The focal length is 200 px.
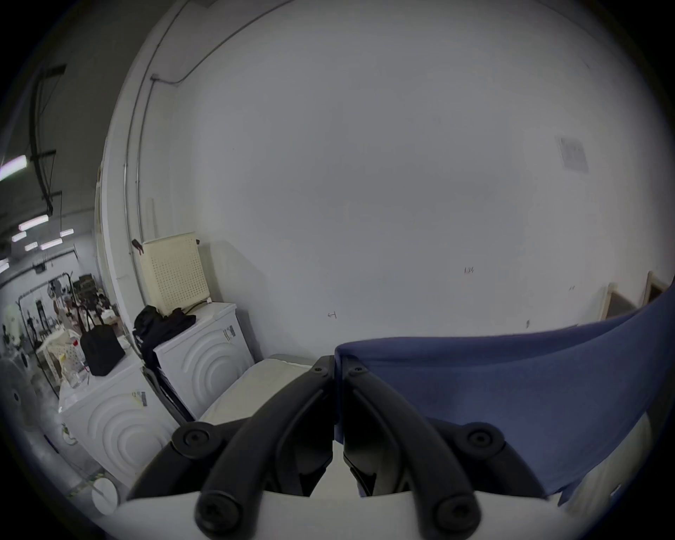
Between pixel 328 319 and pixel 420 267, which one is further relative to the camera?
pixel 328 319

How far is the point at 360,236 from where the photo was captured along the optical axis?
809 mm

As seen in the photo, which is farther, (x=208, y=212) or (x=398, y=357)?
(x=208, y=212)

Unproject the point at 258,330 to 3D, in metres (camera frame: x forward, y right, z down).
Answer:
(1.180, -0.507, 0.380)

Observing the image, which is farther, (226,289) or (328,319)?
(226,289)

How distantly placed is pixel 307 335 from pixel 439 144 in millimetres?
1096

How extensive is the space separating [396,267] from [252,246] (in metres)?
0.74

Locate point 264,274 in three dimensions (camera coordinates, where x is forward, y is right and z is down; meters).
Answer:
(1.035, -0.398, 0.019)

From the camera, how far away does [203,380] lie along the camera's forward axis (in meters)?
0.81

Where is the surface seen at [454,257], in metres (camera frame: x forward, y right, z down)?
(0.703, 0.458, -0.053)

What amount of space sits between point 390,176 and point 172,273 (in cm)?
127.4

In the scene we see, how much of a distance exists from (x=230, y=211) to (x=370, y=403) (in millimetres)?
1196

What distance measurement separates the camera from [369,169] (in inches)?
28.32

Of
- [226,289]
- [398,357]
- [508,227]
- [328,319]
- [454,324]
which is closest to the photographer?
[398,357]

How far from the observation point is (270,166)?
0.85 meters

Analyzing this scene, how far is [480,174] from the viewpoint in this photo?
0.58 meters

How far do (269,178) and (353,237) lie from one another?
20.14 inches

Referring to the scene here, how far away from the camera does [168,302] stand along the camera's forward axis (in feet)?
2.90

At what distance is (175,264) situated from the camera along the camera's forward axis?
95.3 cm

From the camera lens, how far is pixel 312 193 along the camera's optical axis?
82.6 cm

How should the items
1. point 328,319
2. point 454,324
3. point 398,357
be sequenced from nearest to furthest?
point 398,357 < point 454,324 < point 328,319

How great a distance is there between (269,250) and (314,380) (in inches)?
38.29

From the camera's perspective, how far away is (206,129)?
92.4 centimetres
